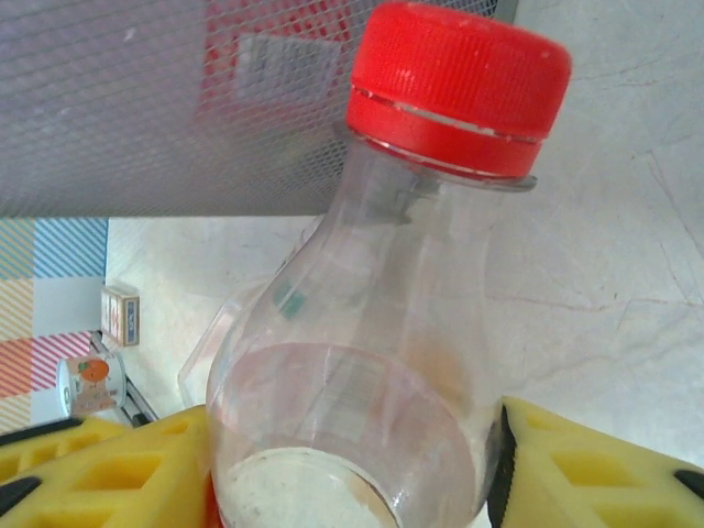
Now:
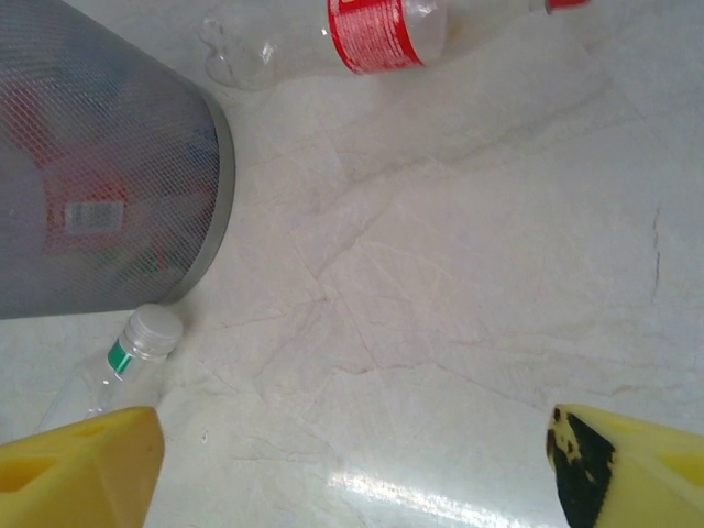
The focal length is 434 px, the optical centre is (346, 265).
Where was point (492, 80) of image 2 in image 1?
out of view
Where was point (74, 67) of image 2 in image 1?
out of view
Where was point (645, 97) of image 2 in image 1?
out of view
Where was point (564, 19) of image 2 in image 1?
out of view
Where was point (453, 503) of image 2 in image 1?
out of view
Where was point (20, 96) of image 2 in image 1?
out of view
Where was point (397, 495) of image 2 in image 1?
out of view
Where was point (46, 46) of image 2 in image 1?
out of view
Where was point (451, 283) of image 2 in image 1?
out of view
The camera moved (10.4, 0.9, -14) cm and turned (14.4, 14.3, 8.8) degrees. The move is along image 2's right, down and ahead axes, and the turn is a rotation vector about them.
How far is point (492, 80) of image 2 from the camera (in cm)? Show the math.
Same point in image 1: out of view, so can't triangulate
Depth by eye: about 24.5 cm
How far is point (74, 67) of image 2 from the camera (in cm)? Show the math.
Same point in image 1: out of view, so can't triangulate
Depth by eye: about 25.2 cm
